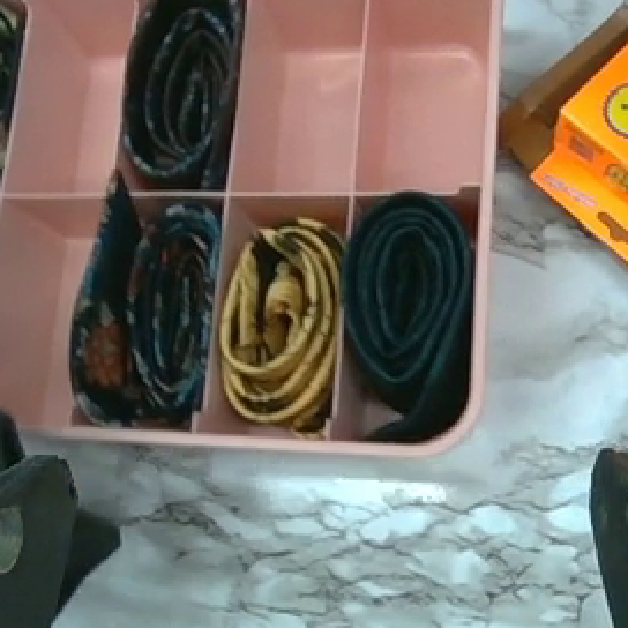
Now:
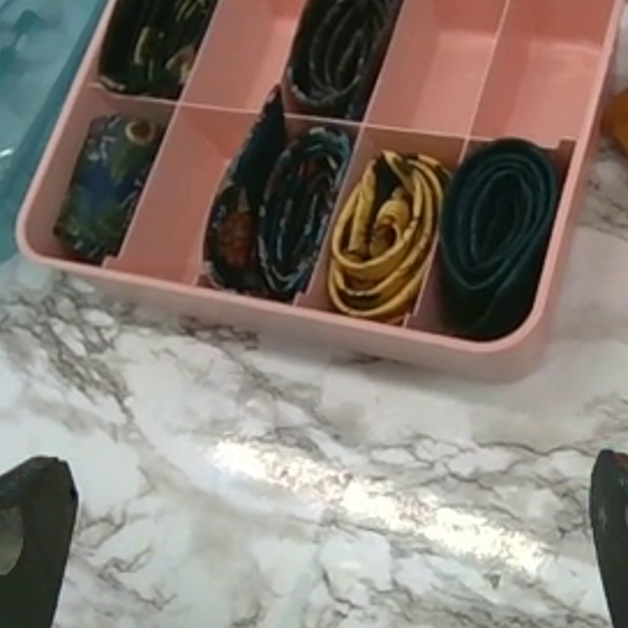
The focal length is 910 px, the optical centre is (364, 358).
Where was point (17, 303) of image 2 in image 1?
out of view
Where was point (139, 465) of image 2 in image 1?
hidden
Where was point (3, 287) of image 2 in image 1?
out of view
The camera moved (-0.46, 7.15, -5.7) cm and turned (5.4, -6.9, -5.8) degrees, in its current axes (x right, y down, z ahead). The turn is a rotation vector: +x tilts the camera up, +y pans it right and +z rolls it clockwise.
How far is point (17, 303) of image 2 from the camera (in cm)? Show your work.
Same point in image 1: out of view, so can't triangulate
Estimated depth ≈ 60.9 cm
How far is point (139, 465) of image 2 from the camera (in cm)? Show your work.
Same point in image 1: hidden, so can't triangulate
Estimated depth ≈ 54.5 cm
